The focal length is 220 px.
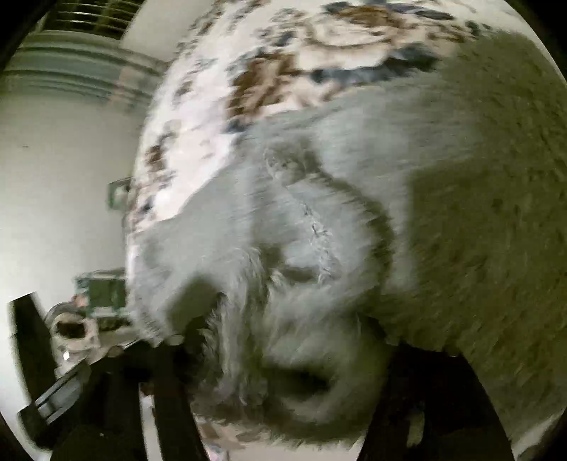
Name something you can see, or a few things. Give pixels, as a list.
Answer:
- pants (319, 213)

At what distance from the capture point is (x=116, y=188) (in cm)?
114.4

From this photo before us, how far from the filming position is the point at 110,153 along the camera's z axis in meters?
1.313

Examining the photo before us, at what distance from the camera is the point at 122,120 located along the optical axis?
1378mm
